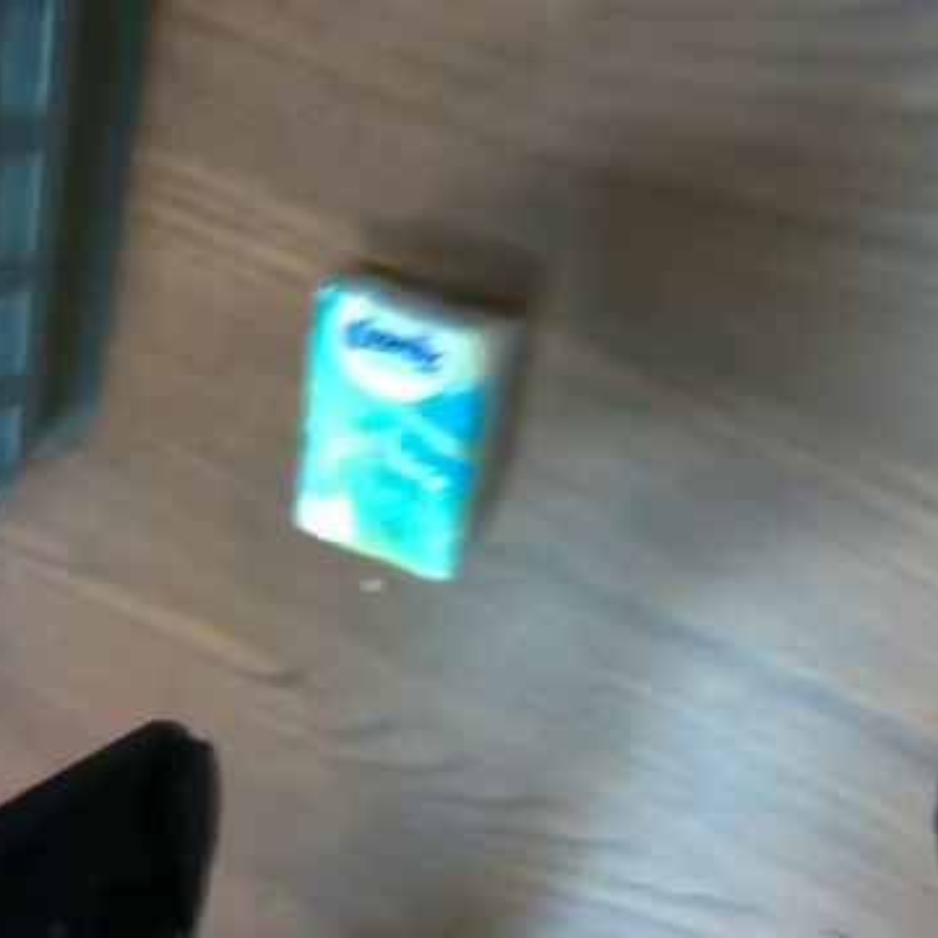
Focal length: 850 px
**How much reach is still needed along the approach axis to get level with the small teal-and-white box at (407, 428) in centimetres? Tell me briefly.**
It's 13.7 cm.

**How far does the small teal-and-white box at (407, 428) sit to either side of the jaws in centimetres? Tell me briefly.**
That's 4.3 cm left.

